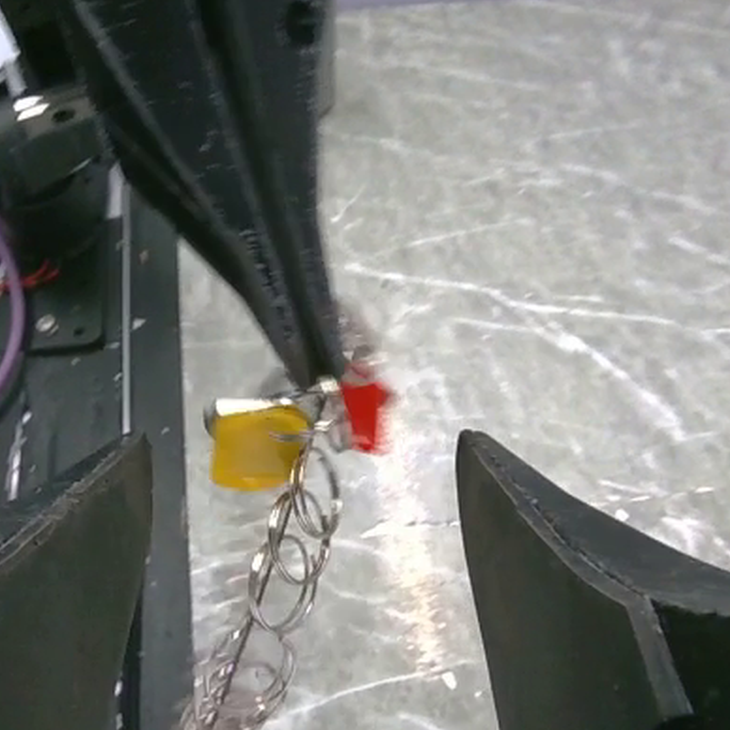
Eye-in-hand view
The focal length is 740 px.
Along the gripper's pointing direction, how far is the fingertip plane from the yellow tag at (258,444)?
0.6in
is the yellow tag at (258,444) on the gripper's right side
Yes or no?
no
